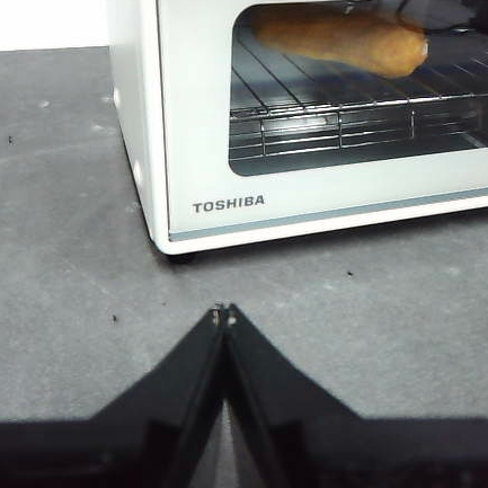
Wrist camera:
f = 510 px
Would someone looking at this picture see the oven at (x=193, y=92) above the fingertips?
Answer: yes
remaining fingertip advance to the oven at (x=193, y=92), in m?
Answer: 0.142 metres
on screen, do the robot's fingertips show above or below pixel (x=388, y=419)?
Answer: above
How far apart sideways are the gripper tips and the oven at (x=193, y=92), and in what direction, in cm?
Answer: 1.5 centimetres to the left
